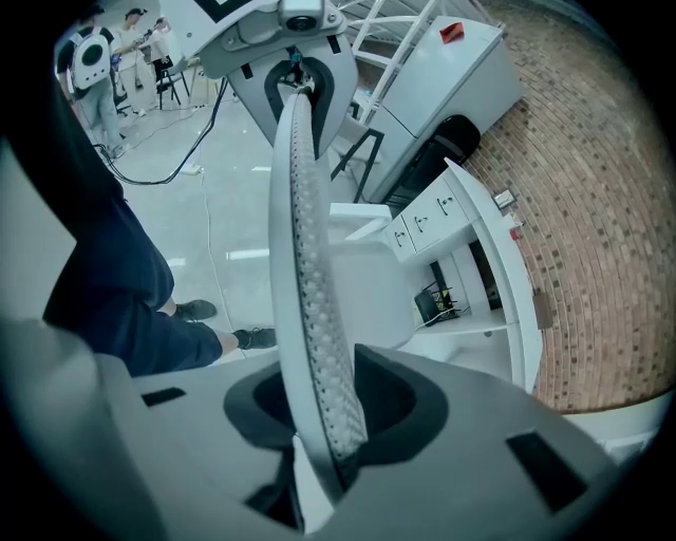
The estimated depth of point (206, 259) from the camera is 73.2 cm.
Point (237, 342) lies at a distance from point (212, 273) of about 42.3 cm.
Of point (212, 273) and point (407, 189), the camera is closer to point (212, 273).
The distance from the camera to point (455, 220) comes out to 67.8 cm.
The distance from the camera to point (237, 342) is 54.0 cm.
Between point (202, 215) and point (345, 200), the one that comes first in depth is point (202, 215).
